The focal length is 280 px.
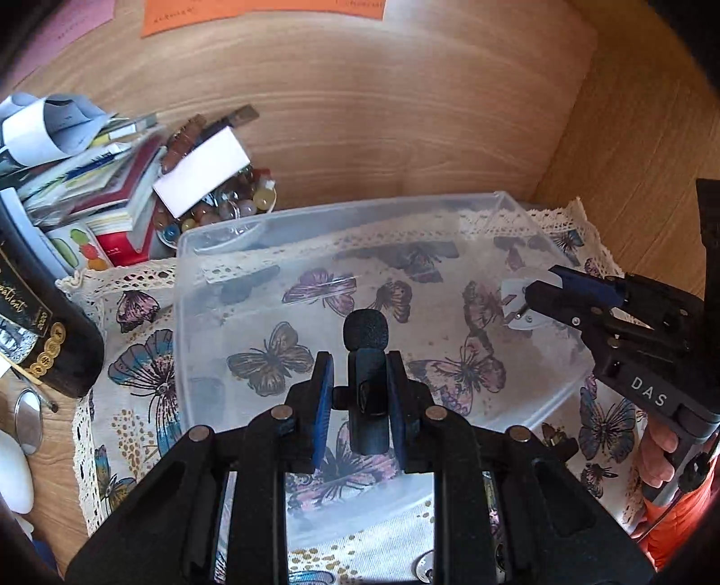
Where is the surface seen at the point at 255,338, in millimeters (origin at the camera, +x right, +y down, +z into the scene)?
(-73, 33, 181)

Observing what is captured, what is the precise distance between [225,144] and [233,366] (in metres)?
0.15

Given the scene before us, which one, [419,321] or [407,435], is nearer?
[407,435]

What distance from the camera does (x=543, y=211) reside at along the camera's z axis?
31.7cm

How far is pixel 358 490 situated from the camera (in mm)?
130

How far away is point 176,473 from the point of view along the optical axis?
0.156 feet

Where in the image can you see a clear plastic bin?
(216, 243)

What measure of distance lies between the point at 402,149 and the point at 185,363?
0.949 ft

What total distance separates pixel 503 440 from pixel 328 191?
0.29 m

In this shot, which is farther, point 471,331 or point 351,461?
point 471,331

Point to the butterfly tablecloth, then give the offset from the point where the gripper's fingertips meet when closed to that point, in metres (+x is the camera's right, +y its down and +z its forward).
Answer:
[135, 360], offset (-0.157, 0.014, 0.011)

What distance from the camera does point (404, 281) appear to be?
0.762ft

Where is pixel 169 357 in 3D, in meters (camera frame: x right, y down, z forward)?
(-0.132, 0.046, 0.154)

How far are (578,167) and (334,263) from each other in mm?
386

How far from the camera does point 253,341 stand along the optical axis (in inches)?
7.05

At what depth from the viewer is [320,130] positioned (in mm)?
236

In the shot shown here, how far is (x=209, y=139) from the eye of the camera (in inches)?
5.89

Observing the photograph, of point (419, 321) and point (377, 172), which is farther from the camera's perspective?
point (377, 172)

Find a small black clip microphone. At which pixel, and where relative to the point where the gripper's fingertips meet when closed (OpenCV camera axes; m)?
[366, 333], offset (0.002, -0.017, -0.019)

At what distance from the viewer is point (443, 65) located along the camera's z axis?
0.665 feet

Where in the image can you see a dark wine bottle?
(41, 333)
